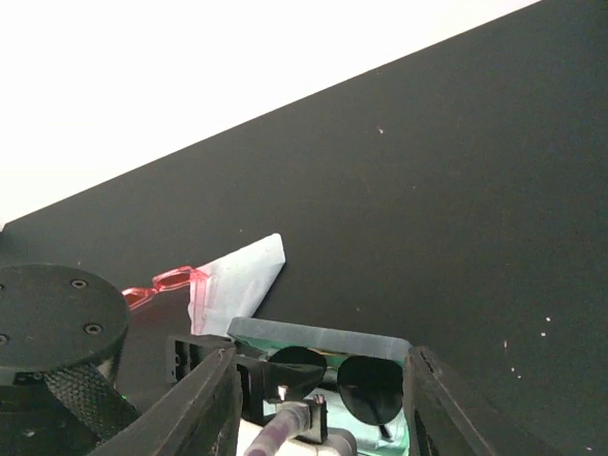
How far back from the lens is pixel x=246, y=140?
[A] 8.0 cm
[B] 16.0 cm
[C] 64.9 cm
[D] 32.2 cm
[C]
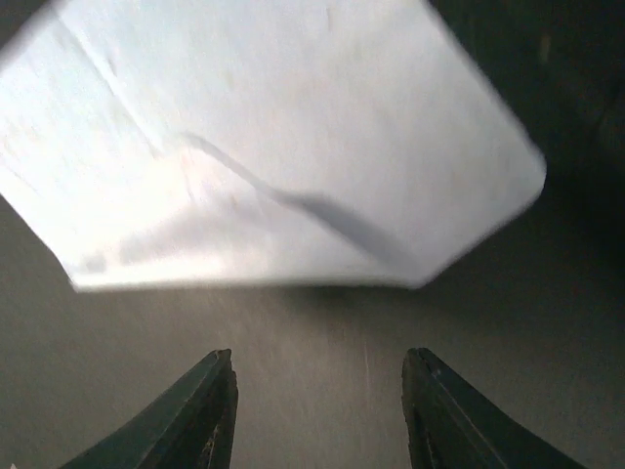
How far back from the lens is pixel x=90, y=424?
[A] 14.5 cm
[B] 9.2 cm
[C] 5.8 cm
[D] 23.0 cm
[A]
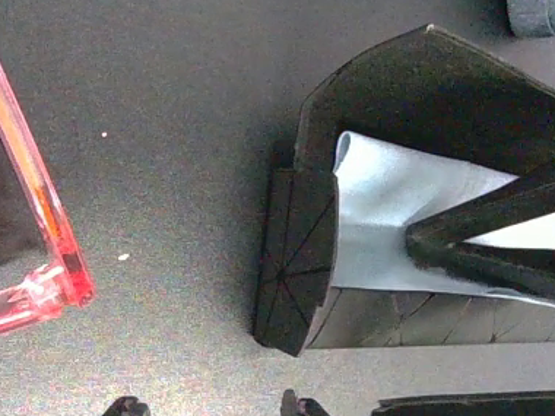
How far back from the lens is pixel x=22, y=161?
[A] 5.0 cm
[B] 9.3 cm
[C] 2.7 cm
[B]
